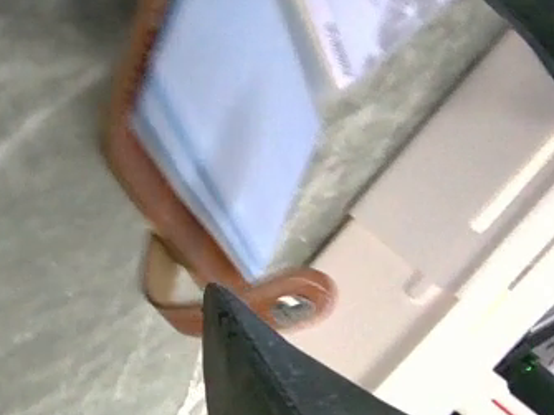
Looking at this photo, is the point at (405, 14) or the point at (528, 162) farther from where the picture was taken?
point at (528, 162)
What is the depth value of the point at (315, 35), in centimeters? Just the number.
21.6
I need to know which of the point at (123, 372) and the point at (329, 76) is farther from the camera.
point at (123, 372)
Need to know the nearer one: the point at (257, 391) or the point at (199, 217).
point at (257, 391)
